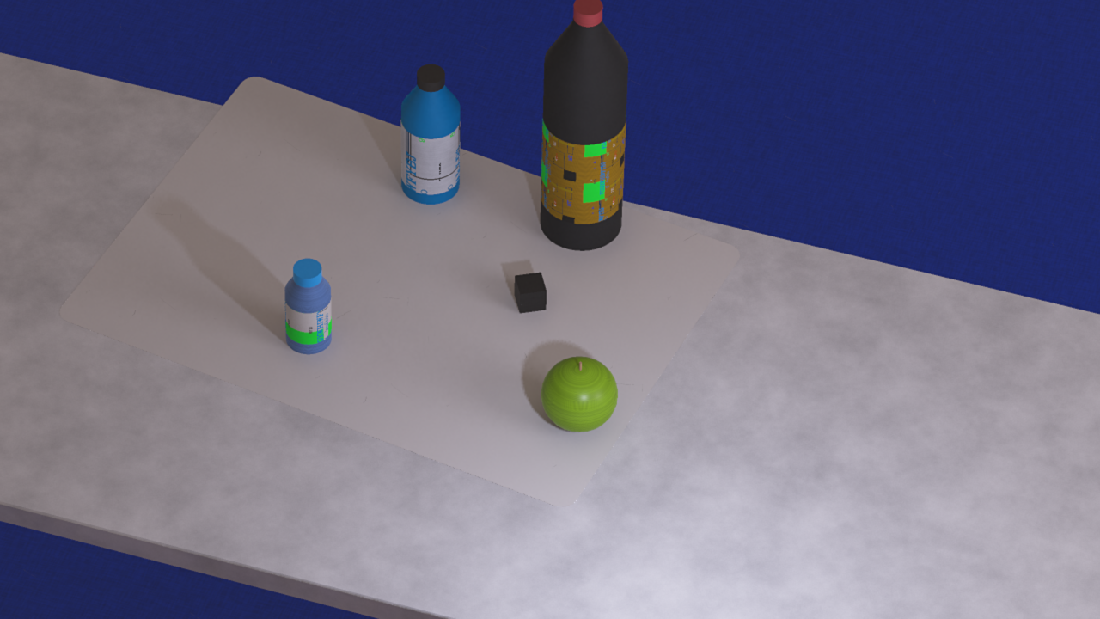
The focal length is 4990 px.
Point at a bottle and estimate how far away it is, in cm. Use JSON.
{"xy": [308, 309], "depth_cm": 517.1}
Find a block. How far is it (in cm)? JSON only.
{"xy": [530, 292], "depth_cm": 524.9}
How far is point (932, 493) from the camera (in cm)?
509.7
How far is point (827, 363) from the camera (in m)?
5.225
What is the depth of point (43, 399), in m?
5.166
